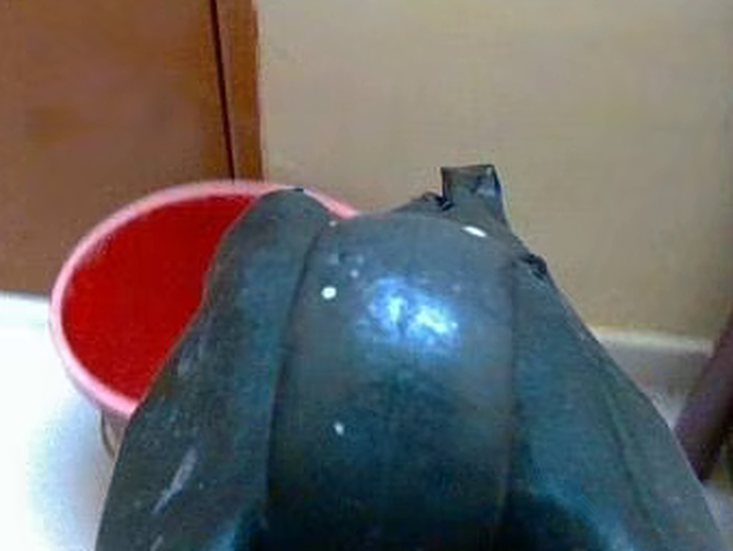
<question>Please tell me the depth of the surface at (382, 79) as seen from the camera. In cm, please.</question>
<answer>77.4</answer>
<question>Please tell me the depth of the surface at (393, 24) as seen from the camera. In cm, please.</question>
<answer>73.1</answer>
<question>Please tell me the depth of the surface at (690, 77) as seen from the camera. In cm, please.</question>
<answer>72.8</answer>
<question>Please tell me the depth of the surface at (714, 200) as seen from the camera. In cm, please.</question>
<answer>82.0</answer>
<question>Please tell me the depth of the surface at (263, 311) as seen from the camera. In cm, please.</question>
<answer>6.7</answer>
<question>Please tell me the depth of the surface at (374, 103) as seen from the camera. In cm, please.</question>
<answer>79.5</answer>
